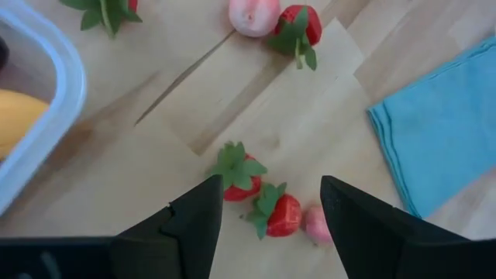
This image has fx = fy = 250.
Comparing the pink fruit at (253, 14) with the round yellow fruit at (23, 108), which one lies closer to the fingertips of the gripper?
pink fruit
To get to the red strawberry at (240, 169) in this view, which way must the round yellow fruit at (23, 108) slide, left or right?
right
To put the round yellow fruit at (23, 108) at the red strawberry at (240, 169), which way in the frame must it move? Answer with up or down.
down
